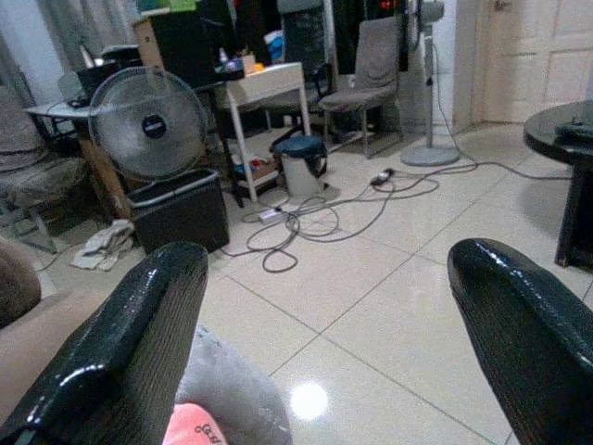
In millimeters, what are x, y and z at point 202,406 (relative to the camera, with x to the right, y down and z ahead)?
(-172, 337, 689)

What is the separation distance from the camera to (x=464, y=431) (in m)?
0.849

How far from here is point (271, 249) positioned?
1.663 m

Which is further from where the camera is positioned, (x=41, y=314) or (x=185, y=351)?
(x=41, y=314)

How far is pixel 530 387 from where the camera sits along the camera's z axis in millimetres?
70

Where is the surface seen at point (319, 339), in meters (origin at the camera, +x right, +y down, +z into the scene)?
(0.066, 0.360, 1.151)

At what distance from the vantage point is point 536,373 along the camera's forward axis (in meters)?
0.068

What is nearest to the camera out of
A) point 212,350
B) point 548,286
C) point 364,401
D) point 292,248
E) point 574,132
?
point 548,286

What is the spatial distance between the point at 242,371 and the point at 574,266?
3.750 ft

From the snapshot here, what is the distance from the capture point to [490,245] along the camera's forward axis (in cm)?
9.0

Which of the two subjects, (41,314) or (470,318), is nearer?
(470,318)

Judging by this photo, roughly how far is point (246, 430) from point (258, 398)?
0.227ft

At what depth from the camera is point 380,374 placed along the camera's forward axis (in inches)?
39.80

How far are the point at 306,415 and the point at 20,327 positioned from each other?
27.25 inches

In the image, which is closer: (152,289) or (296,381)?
(152,289)

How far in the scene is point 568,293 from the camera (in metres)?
0.070

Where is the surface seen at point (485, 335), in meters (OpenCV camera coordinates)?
(0.042, 0.025, 0.084)

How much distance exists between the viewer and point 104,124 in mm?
1433

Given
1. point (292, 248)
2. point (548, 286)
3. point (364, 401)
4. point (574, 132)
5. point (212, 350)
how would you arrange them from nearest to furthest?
1. point (548, 286)
2. point (212, 350)
3. point (364, 401)
4. point (574, 132)
5. point (292, 248)

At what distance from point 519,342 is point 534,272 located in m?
0.015

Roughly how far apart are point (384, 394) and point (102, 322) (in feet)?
3.344

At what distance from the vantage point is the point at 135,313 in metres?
0.066
